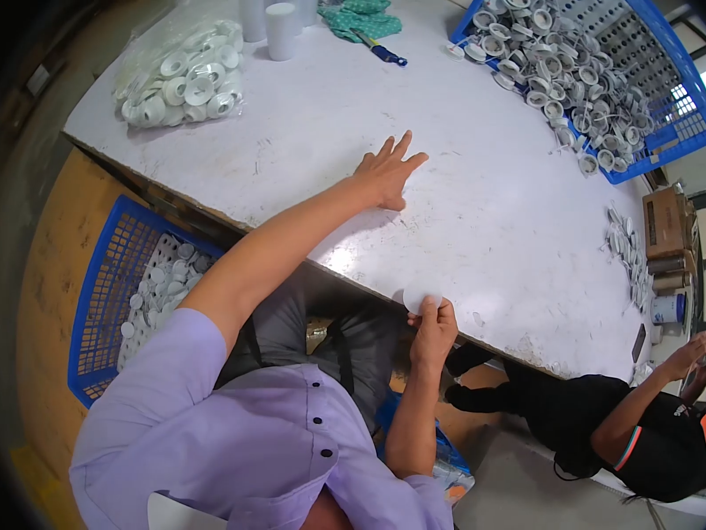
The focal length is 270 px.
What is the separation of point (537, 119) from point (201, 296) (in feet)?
3.08

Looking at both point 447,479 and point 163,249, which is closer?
point 447,479

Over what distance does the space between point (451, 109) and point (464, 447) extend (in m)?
1.71

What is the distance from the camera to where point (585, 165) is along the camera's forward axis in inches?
24.10

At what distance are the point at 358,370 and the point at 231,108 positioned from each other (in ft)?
1.93

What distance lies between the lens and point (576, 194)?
59.8 centimetres

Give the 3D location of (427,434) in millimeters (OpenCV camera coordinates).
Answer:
(112, 263, 351)

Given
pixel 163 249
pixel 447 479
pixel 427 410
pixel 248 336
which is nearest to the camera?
pixel 427 410

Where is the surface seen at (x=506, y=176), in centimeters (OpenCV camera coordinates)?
(35.4, -21.2, 53.8)

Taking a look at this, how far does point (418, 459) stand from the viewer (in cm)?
33.7

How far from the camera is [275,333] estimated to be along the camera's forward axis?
527mm

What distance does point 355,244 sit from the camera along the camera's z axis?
1.470ft

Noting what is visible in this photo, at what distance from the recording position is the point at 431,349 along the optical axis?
1.180ft

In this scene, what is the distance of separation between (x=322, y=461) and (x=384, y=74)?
725 millimetres

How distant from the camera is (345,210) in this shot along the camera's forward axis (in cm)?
33.5

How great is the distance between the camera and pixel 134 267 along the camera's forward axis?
0.94 meters

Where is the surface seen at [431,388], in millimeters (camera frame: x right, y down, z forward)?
(114, 182, 360)

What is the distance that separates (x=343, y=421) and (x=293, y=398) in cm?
8.1

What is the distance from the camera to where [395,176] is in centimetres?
36.1

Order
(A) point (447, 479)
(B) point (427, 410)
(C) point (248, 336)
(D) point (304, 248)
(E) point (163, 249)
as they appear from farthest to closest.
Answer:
(E) point (163, 249)
(A) point (447, 479)
(C) point (248, 336)
(B) point (427, 410)
(D) point (304, 248)

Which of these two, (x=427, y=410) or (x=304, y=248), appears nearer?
(x=304, y=248)

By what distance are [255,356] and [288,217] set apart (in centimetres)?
29.5

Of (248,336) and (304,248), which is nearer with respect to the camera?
(304,248)
